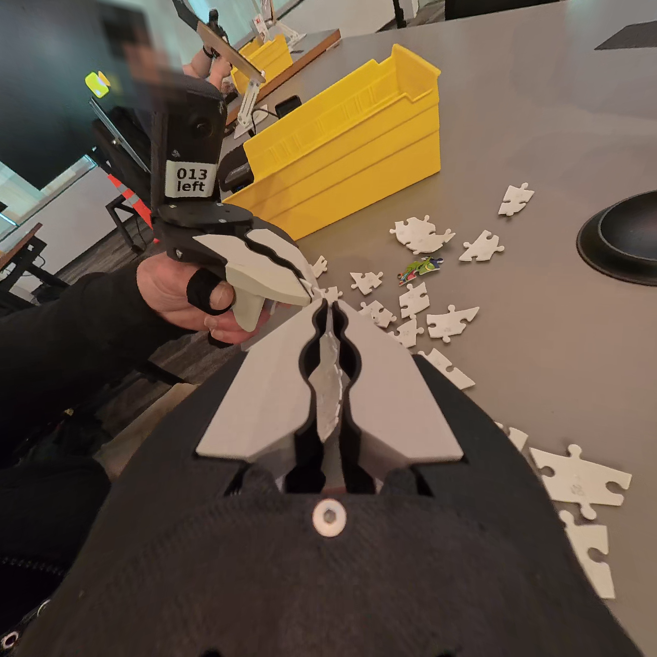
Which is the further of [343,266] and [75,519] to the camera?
[343,266]

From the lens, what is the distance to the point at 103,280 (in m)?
0.261

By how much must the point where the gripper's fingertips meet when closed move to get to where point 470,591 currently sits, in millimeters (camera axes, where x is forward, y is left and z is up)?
(-111, -21, -55)

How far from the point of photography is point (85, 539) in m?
0.203

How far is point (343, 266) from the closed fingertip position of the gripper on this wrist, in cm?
19.5

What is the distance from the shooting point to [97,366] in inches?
11.20

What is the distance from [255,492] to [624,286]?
10.30 inches

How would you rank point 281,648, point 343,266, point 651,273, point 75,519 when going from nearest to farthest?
point 281,648 → point 651,273 → point 75,519 → point 343,266

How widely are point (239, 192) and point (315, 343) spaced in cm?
31.8

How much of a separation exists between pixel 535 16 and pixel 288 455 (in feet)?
2.641

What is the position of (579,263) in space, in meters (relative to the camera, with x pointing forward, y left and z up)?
(0.211, -0.192, 0.050)

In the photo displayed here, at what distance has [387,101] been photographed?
1.452 feet

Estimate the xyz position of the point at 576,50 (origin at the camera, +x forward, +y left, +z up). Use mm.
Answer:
(370, -333, 372)

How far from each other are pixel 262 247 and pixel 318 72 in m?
1.329

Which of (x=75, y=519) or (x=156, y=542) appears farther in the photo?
(x=75, y=519)

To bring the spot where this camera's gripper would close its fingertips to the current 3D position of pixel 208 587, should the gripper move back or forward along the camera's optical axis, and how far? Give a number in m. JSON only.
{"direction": "back", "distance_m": 0.111}

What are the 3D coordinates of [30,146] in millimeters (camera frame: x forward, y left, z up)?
(2560, 2763, 1689)

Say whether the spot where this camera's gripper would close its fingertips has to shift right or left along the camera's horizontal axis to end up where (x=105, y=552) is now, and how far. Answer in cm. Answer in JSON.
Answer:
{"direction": "left", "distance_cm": 4.0}

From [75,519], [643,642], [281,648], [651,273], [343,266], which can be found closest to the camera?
[281,648]

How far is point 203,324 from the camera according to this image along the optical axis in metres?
0.261

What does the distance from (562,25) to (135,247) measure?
12.194ft

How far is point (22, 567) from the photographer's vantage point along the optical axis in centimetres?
16.6

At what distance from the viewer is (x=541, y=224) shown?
0.245 meters

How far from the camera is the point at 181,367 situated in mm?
1617

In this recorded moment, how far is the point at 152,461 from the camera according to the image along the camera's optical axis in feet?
0.203

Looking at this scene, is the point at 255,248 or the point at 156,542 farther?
the point at 255,248

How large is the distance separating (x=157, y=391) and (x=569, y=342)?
6.000 ft
